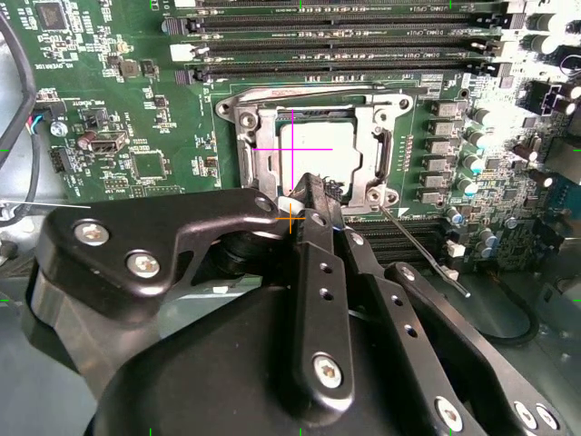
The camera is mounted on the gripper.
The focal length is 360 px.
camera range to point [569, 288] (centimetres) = 20.1
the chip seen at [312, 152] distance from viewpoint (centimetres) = 19.2
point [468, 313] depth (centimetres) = 22.2
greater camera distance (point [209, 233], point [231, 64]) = point [231, 64]
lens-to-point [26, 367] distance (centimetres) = 19.3
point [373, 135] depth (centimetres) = 19.5
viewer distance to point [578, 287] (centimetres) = 19.6
